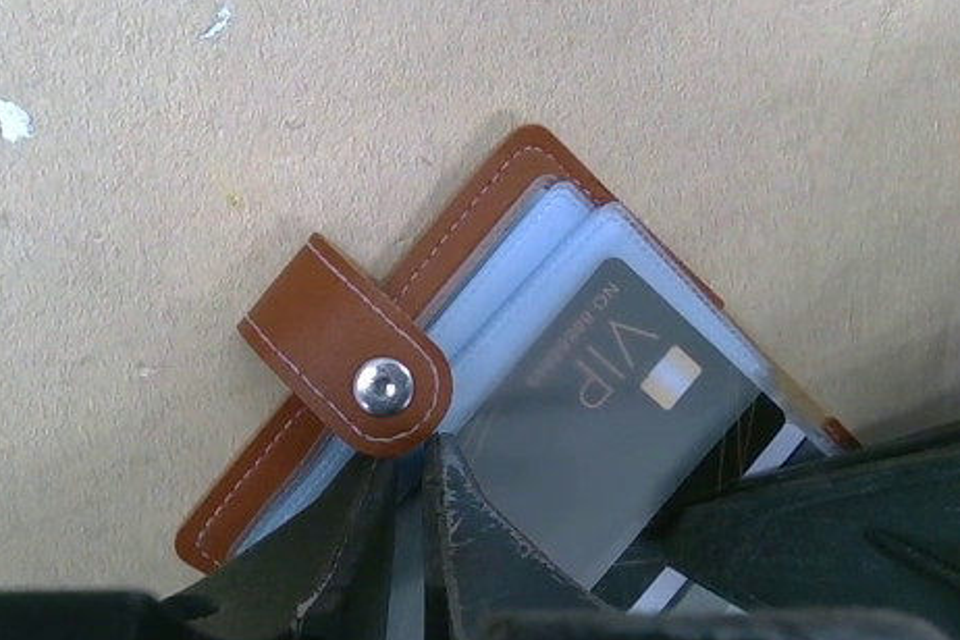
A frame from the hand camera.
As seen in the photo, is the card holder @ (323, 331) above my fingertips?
yes
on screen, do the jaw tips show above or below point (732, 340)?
below
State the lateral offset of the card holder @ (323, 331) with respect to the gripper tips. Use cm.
1.4 cm to the left
